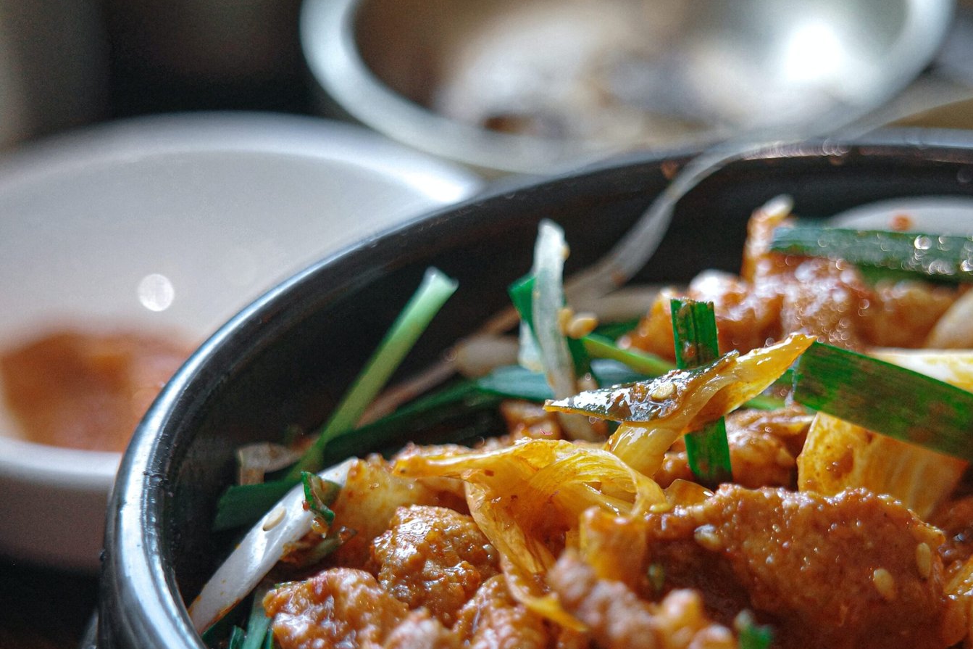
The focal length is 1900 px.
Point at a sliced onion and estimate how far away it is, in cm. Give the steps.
Pixel: (259, 554)
Edge pixels: (194, 628), (351, 456)
Span in pixels = √((351 - 194)² + (628 - 456)²) = 233 px
True span ≈ 3.1 cm
Depth = focal length · true span / span in pixels = 1900 · 3.1 / 233 = 25.3 cm
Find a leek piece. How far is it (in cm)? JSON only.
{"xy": [939, 415], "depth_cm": 25.6}
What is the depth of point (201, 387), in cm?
25.2
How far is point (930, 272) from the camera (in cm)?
29.7
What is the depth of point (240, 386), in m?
0.262
